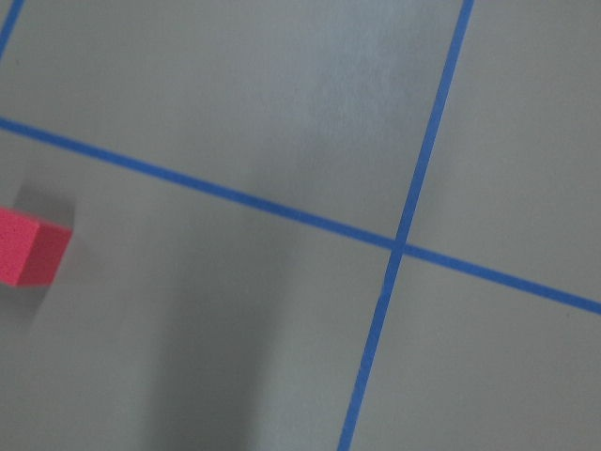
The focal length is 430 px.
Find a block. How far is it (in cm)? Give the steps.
Position in the image: (34, 243)
Edges: (14, 286), (36, 218)
Size in the image = sqrt((36 - 14)**2 + (286 - 218)**2) = 71 px
Real size ~ 5.4 cm
Depth = focal length * real size / size in the image = 430 * 5.4 / 71 = 32.7 cm
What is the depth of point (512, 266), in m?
0.388
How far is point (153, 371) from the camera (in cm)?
37.5
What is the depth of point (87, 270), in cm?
38.2
